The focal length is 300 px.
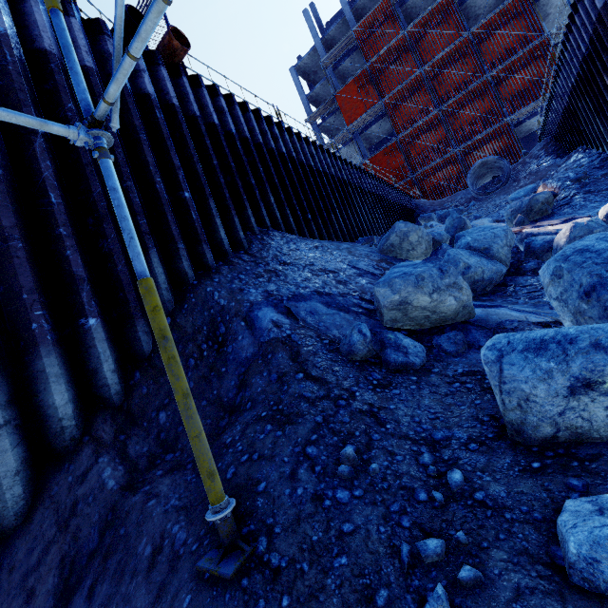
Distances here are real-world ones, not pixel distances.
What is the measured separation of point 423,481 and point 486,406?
857mm

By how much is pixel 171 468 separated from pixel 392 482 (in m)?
2.04

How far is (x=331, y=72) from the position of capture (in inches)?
1332

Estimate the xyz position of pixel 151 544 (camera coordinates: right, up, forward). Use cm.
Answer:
(-106, -168, 212)

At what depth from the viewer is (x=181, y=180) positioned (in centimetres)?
541

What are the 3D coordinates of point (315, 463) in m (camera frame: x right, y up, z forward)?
(0.08, -1.12, 2.14)

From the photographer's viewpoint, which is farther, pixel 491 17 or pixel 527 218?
pixel 491 17

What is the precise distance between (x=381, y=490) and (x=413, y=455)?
0.34 meters

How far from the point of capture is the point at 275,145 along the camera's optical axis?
8.77 meters

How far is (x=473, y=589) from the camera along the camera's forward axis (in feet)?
4.02

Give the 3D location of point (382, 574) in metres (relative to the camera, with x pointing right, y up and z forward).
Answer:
(0.36, -1.25, 1.41)

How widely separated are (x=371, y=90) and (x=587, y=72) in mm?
24338

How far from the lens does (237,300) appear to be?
443 centimetres

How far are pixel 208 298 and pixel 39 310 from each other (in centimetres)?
191

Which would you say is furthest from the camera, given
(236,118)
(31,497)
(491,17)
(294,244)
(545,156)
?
(491,17)

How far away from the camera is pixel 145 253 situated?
4434 millimetres

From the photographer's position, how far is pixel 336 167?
11719 mm

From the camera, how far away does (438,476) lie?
184cm

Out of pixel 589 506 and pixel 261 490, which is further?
pixel 261 490

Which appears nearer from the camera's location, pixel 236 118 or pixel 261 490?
pixel 261 490

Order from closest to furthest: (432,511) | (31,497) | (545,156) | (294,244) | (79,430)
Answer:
(432,511)
(31,497)
(79,430)
(294,244)
(545,156)

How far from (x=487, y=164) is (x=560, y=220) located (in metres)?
12.0

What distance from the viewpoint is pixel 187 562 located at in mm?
1862
